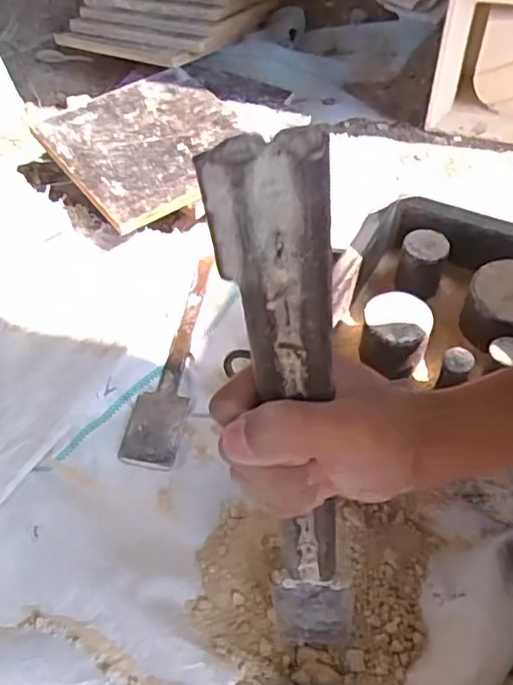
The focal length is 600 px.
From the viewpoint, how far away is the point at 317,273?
0.624 ft

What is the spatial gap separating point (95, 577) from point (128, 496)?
82mm

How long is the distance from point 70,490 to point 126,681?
17.4 centimetres

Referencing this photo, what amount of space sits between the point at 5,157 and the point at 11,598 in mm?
605

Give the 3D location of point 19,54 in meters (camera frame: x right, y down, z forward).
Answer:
(-0.404, -0.490, 0.988)

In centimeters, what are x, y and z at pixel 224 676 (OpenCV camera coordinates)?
(-2.6, 26.0, 47.3)

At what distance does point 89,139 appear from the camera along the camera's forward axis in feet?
2.467

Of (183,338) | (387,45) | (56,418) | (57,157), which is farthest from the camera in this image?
(387,45)

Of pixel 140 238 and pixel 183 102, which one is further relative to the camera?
pixel 183 102

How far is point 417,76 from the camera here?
36.12 inches

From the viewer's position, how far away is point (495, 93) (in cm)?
78.5

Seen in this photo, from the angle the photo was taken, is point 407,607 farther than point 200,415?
No

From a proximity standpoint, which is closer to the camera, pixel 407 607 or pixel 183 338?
pixel 407 607

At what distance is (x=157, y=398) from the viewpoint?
0.625 meters

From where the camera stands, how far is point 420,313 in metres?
0.536

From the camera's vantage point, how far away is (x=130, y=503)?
56.7cm

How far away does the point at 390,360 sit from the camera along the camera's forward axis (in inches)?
21.29

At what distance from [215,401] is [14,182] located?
0.689 metres

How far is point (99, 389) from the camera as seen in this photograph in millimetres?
622

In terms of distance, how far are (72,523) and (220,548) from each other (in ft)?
0.454

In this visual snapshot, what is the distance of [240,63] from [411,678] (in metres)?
0.810

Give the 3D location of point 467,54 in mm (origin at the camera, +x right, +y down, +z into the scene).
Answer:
(265, -364, 763)

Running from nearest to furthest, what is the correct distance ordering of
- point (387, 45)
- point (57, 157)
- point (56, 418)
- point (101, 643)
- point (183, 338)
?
point (101, 643), point (56, 418), point (183, 338), point (57, 157), point (387, 45)
